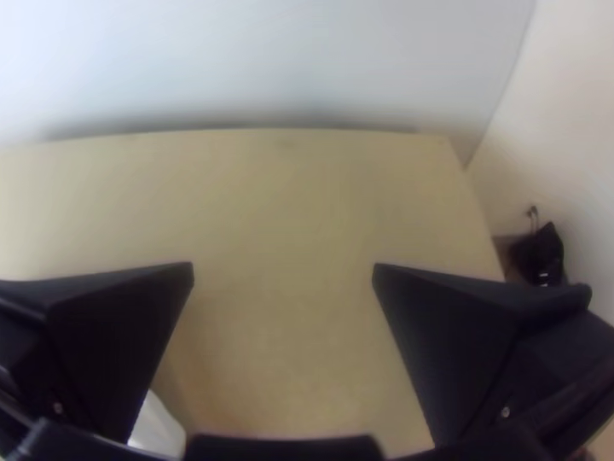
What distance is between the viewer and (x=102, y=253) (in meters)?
0.335

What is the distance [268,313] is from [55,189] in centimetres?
44.8

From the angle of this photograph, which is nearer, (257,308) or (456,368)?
(456,368)

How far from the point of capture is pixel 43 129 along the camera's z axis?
1.998ft

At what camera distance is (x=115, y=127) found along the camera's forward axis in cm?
65.7

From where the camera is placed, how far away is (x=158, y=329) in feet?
0.256

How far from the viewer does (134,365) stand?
2.53 inches

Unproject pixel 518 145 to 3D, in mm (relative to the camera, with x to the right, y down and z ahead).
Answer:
(715, -253, 759)

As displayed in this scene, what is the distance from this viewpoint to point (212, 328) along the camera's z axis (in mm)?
304

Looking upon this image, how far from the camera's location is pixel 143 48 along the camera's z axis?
0.481 meters

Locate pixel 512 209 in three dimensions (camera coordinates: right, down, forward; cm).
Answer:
(92.4, -6.2, 107.3)

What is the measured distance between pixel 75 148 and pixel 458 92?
907 millimetres

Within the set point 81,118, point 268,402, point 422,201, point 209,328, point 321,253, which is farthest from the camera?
point 81,118

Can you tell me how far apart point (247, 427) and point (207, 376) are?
7.0 cm

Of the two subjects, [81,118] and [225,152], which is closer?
[225,152]

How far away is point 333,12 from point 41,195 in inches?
26.52

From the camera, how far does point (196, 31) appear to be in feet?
1.542
